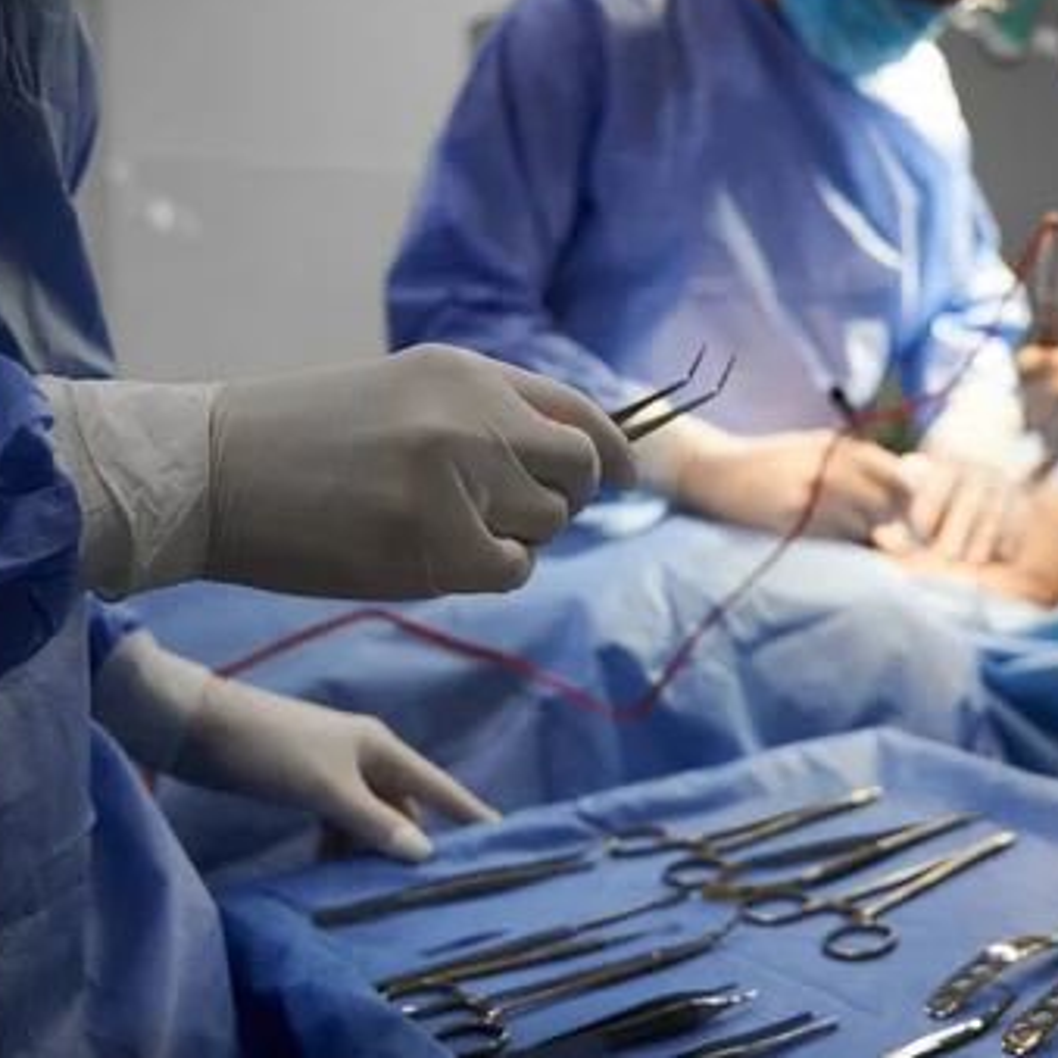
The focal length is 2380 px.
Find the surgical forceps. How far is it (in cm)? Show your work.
Pixel: (522, 947)
Endpoints: (376, 987), (688, 897)
Size in the image = √((688 - 376)² + (987 - 897)²) = 325 px
True size ≈ 13.8 cm
Distance = focal length × true size / size in the image = 2380 × 13.8 / 325 = 101.1 cm
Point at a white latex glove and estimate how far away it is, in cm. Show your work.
Pixel: (335, 479)
Endpoints: (79, 485), (635, 466)
Size in the image = √((635 - 79)² + (485 - 466)²) = 556 px
True size ≈ 21.1 cm
Distance = focal length × true size / size in the image = 2380 × 21.1 / 556 = 90.3 cm
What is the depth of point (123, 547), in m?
0.88
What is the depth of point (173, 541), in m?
0.89
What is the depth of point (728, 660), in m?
1.37
